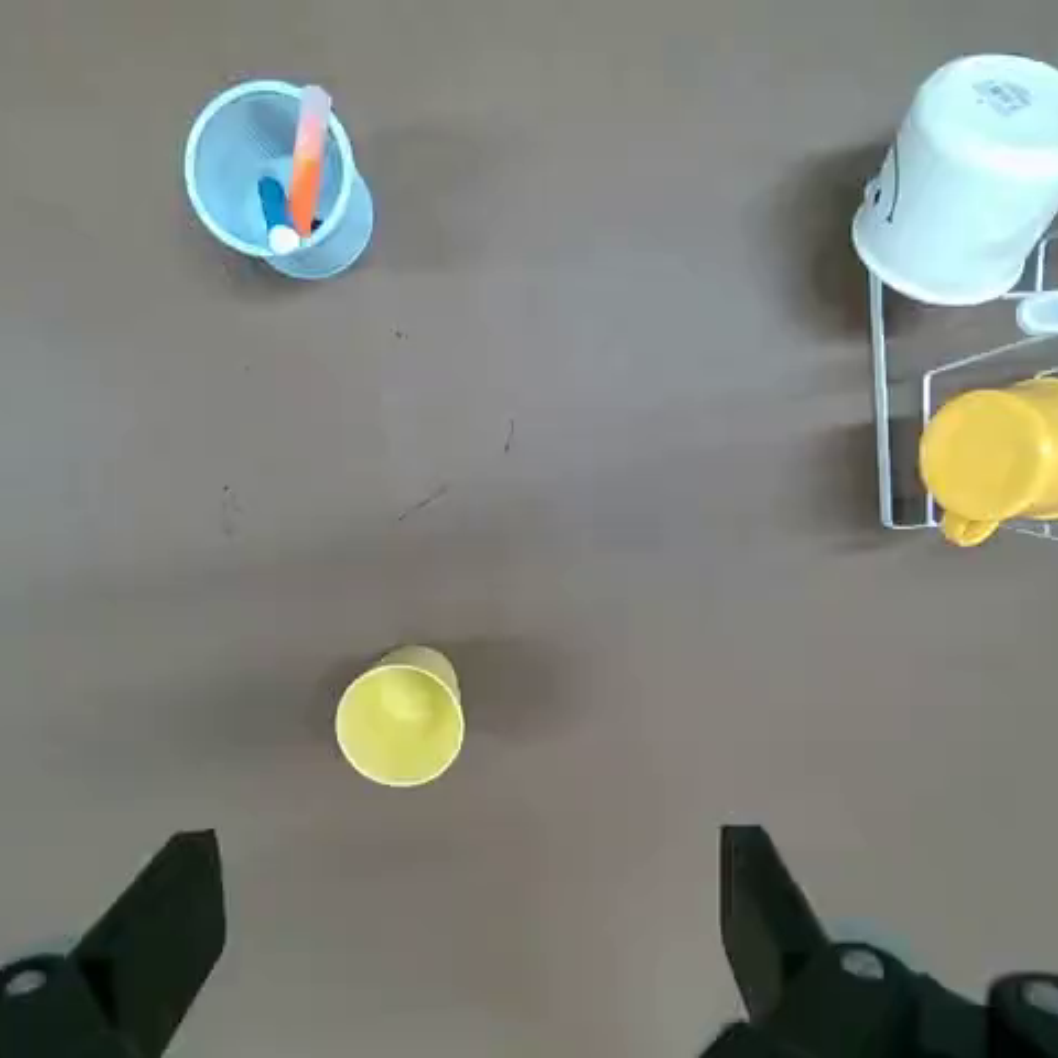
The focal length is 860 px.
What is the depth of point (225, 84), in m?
0.54
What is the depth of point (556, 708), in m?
0.59
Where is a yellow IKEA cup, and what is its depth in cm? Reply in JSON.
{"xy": [1030, 450], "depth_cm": 40.4}
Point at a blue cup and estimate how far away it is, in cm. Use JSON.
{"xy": [245, 131], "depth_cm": 47.3}
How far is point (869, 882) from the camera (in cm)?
60.7
